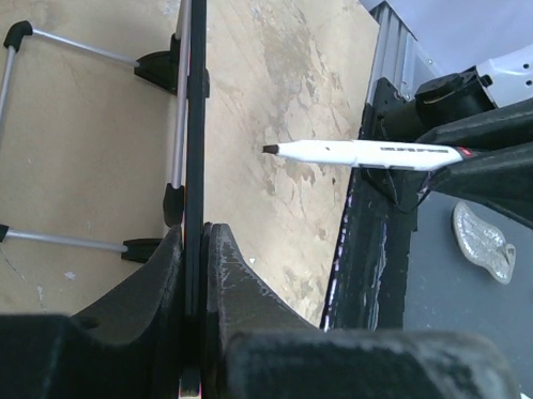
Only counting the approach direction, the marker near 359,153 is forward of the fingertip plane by 3.0 centimeters.
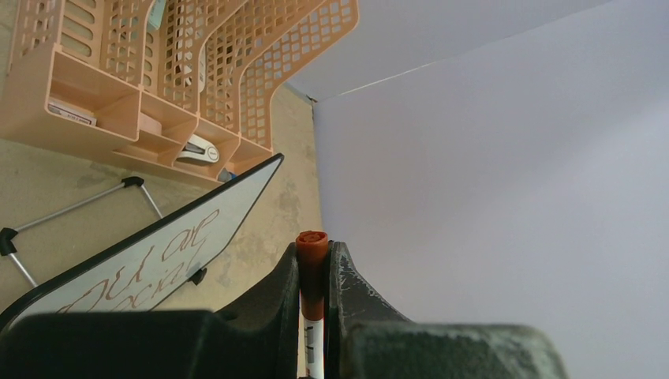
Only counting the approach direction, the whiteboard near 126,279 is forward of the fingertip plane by 4.8 centimeters.
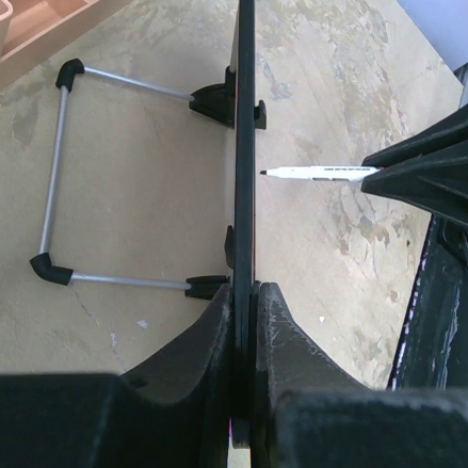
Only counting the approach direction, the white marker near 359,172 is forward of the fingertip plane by 15.4 centimeters.
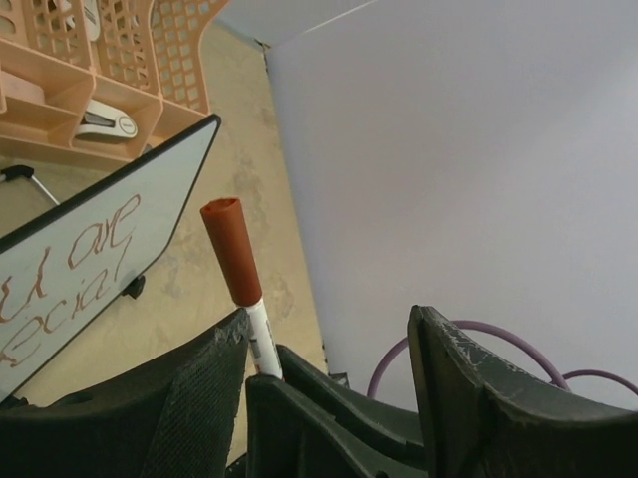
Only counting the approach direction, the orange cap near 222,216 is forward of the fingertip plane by 1.0 centimeters.
